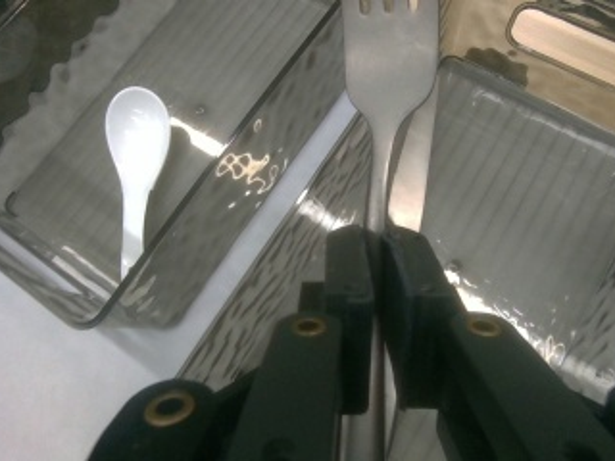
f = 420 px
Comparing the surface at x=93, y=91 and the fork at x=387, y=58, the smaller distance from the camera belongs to the fork at x=387, y=58.
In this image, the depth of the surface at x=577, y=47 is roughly 22 cm.
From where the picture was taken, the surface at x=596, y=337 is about 20 cm away.
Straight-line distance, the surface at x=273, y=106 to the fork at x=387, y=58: 13 cm.
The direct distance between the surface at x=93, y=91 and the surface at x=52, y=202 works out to 8 cm.
